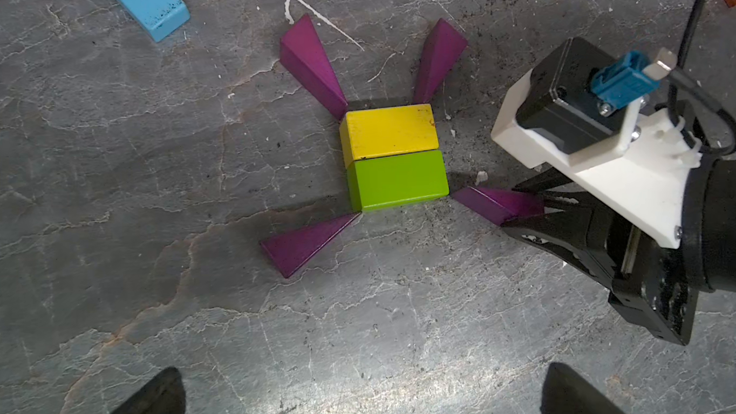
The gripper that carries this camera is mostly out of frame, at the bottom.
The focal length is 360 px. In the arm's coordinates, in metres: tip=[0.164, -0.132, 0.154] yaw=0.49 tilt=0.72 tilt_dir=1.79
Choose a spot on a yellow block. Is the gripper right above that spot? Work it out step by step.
Yellow block: at (388, 132)
Going straight down, the gripper lands at: (312, 322)
Gap right in the picture ≈ 0.043 m
Gap up in the picture ≈ 0.111 m
Picture right, in the arm's axes = (cos(yaw), sin(yaw)) = (cos(0.49), sin(0.49)) = (0.882, 0.471)
Picture up, in the arm's axes = (-sin(yaw), cos(yaw)) = (-0.471, 0.882)
Move = gap right · picture right + gap up · picture up = 0.043 · (0.882, 0.471) + 0.111 · (-0.471, 0.882) = (-0.014, 0.118) m
Target = tip + move = (0.164, -0.132) + (-0.014, 0.118) = (0.150, -0.014) m
Distance to move = √((-0.014)² + 0.118²) = 0.119 m
Lined up (within 0.02 m)? 0.119 ≥ 0.02, so no
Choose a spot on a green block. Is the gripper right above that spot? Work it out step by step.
Green block: at (396, 180)
Going straight down, the gripper lands at: (312, 322)
Gap right in the picture ≈ 0.047 m
Gap up in the picture ≈ 0.082 m
Picture right, in the arm's axes = (cos(yaw), sin(yaw)) = (cos(0.49), sin(0.49)) = (0.882, 0.471)
Picture up, in the arm's axes = (-sin(yaw), cos(yaw)) = (-0.471, 0.882)
Move = gap right · picture right + gap up · picture up = 0.047 · (0.882, 0.471) + 0.082 · (-0.471, 0.882) = (0.003, 0.094) m
Target = tip + move = (0.164, -0.132) + (0.003, 0.094) = (0.167, -0.038) m
Distance to move = √(0.003² + 0.094²) = 0.094 m
Lined up (within 0.02 m)? 0.094 ≥ 0.02, so no
